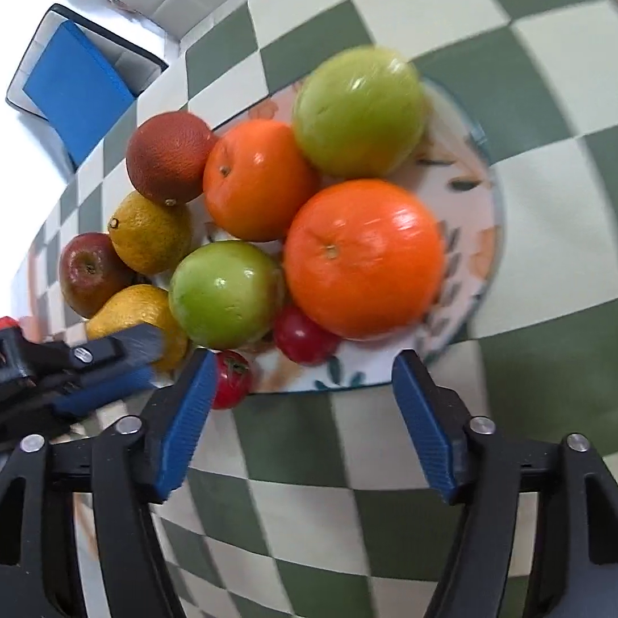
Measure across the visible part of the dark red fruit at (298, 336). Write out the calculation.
Actual size ≈ 3.0 cm
Endpoints: (275, 320), (327, 357)
Size in pixels = √((327 − 275)² + (357 − 320)²) = 64 px
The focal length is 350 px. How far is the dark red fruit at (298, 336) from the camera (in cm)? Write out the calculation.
Distance from the camera = focal length × actual size ÷ size in pixels = 350 × 3.0 ÷ 64 = 16.4 cm
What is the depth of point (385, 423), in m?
0.162
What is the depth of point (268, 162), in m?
0.146
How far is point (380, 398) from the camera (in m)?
0.165
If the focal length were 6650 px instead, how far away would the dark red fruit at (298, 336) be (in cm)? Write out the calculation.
Distance from the camera = focal length × actual size ÷ size in pixels = 6650 × 3.0 ÷ 64 = 311.7 cm
